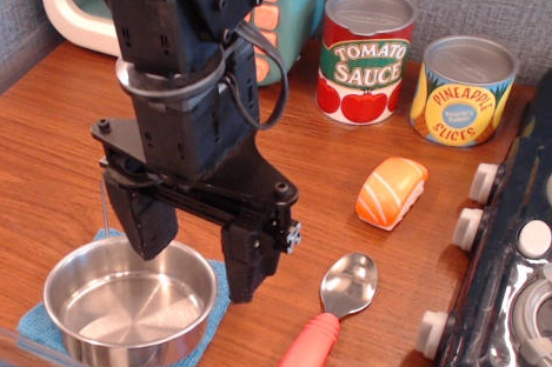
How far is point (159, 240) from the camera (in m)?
0.35
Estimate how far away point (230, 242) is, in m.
0.29
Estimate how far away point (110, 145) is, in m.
0.31
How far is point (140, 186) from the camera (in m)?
0.32
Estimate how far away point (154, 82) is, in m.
0.25
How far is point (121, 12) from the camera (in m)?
0.24
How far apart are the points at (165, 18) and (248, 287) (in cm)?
11.9
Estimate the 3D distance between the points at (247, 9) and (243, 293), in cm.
11.7
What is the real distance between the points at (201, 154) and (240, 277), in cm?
5.6
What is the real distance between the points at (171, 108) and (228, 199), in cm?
5.3
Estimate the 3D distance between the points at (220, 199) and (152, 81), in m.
0.07
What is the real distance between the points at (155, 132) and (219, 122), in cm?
2.5
